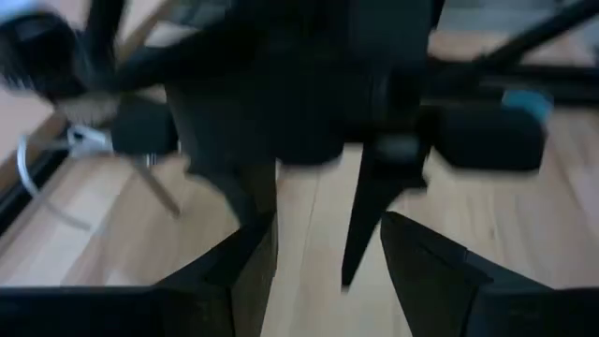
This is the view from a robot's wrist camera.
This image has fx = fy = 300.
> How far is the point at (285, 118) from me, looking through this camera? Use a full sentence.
The distance between the lens and the point at (285, 118) is 7.8 cm.
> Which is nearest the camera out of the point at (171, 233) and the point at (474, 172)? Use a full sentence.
Comparing the point at (171, 233) and the point at (474, 172), the smaller distance from the camera belongs to the point at (474, 172).
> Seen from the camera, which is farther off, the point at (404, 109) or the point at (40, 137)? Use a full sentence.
Given the point at (404, 109) and the point at (40, 137), the farther one from the lens is the point at (40, 137).
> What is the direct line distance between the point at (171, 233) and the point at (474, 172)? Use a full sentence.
The vector from the point at (171, 233) to the point at (474, 172) has a length of 28.2 cm.
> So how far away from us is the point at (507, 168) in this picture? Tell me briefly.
The point at (507, 168) is at a depth of 11.0 cm.
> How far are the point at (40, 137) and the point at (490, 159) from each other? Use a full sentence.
The straight-line distance between the point at (40, 137) and the point at (490, 159) is 55.1 cm.
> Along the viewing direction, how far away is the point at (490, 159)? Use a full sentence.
Along the camera's viewing axis, the point at (490, 159) is 11.1 cm out.
